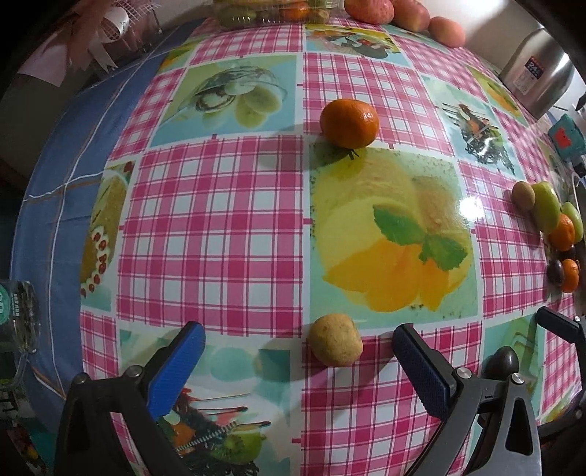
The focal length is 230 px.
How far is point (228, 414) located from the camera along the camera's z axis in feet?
0.31

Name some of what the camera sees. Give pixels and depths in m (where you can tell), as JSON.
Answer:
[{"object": "plastic bottle", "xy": [16, 322]}, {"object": "pink plaid cloth", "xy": [212, 227], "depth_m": 0.115}, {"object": "small tan fruit", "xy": [335, 340], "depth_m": 0.086}, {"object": "steel pot", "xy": [538, 76]}, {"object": "tangerine", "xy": [349, 123], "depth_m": 0.101}]

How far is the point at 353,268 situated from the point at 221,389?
0.305 ft

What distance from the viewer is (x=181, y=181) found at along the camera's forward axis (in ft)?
0.40

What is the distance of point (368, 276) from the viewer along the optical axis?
0.11 metres

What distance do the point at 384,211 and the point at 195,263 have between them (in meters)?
0.11

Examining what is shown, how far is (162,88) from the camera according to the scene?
14.3cm

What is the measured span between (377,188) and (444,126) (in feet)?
0.35

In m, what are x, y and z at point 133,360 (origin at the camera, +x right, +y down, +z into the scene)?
(-0.098, 0.062, 0.098)

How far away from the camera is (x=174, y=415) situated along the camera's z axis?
3.61 inches

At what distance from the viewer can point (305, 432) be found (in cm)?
9.3

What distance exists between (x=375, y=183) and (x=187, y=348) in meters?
0.13

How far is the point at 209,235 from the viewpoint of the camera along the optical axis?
0.374 feet

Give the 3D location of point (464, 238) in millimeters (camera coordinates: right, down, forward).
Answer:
(108, -13, 116)

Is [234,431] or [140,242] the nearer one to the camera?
[234,431]

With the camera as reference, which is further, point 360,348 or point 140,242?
point 140,242

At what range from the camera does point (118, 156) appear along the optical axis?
5.00 inches

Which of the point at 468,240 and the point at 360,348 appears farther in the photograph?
the point at 468,240
